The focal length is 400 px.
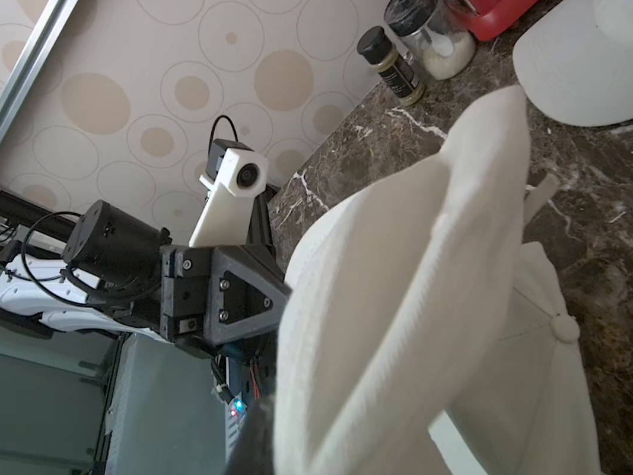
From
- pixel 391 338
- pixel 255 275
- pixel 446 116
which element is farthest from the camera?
pixel 446 116

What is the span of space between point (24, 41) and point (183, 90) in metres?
0.23

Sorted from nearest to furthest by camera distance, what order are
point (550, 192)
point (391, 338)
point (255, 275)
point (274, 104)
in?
1. point (391, 338)
2. point (255, 275)
3. point (550, 192)
4. point (274, 104)

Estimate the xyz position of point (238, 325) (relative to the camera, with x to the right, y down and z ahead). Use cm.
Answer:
(-5.6, 5.6, 29.2)

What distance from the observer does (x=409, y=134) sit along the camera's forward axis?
528 mm

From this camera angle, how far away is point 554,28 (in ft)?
1.30

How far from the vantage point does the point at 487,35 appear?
460 millimetres

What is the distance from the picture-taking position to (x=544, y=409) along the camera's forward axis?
0.22 m

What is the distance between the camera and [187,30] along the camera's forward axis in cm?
57.9

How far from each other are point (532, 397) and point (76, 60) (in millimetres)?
680

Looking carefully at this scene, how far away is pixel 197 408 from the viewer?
0.64 meters

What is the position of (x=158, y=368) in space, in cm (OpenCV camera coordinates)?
(-30.7, 23.1, 79.1)

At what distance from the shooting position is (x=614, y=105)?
34.1 cm

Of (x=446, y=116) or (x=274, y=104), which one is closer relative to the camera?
(x=446, y=116)

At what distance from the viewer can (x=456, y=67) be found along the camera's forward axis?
49.5 centimetres

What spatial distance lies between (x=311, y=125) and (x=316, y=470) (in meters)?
0.71

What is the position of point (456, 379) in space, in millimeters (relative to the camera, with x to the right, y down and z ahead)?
(26, 24, 78)

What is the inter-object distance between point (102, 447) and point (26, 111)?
0.63m

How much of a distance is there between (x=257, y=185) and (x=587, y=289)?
263 mm

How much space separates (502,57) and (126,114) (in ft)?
1.88

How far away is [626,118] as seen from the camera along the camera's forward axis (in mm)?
335

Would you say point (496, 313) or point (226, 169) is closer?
point (496, 313)

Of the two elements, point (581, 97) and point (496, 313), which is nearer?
point (496, 313)
